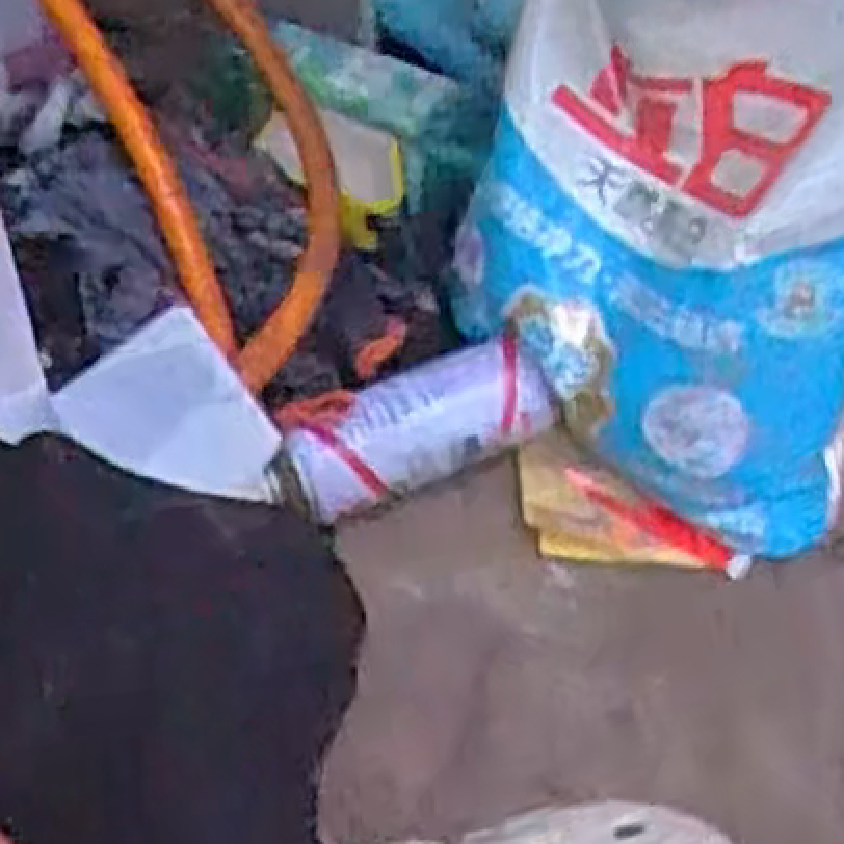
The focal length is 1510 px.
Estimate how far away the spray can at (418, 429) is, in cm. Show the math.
Edge pixels: (280, 484), (540, 374)
Actual span ≈ 16.0 cm
Span in the image = √((540 − 280)² + (484 − 374)²) = 282 px
Depth = focal length × actual span ÷ span in the image = 1510 × 16.0 ÷ 282 = 85.7 cm
